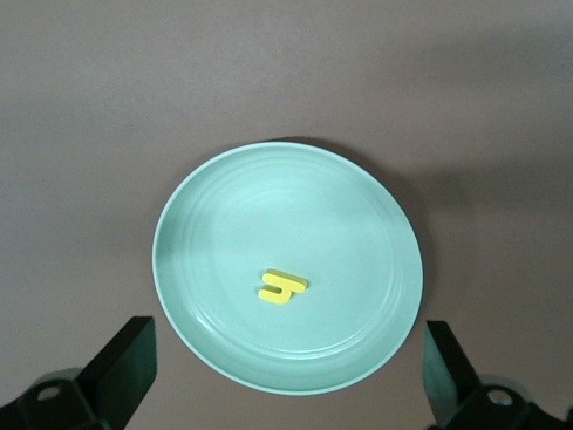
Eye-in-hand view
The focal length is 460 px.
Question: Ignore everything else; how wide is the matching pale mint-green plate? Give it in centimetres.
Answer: 19.8

